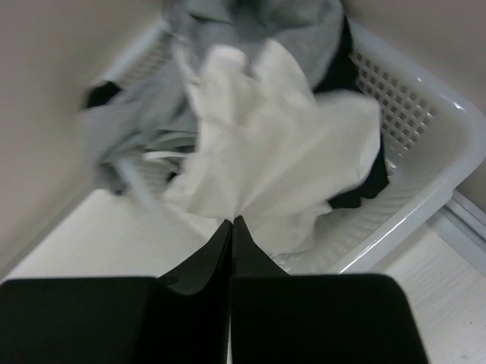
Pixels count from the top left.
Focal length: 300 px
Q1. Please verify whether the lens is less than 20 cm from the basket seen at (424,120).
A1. no

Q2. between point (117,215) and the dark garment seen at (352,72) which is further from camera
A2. point (117,215)

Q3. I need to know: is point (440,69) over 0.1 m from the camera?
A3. yes

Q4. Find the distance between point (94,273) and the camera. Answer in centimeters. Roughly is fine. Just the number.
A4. 41

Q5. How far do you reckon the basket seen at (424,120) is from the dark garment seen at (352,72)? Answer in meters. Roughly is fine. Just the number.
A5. 0.08

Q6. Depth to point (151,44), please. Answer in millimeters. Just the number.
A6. 332

